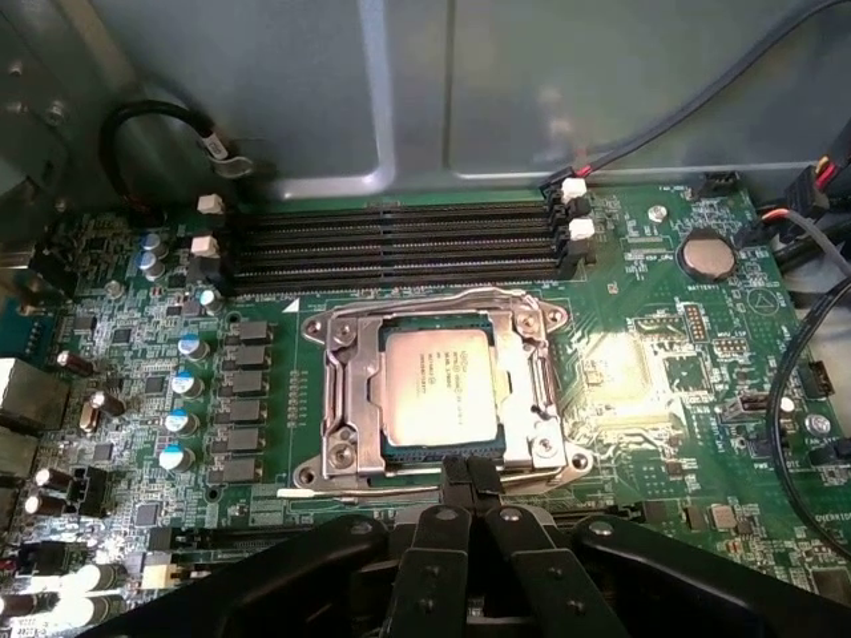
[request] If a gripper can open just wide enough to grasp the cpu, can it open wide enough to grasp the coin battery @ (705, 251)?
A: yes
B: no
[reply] A: yes
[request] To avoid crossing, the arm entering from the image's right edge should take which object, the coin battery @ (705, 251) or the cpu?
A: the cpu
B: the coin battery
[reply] B: the coin battery
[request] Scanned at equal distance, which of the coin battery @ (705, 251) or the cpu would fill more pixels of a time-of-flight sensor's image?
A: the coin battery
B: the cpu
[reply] B: the cpu
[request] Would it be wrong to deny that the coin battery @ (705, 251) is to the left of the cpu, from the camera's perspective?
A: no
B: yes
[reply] A: no
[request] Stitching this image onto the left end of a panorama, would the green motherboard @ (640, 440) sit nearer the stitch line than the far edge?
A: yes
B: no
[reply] A: yes
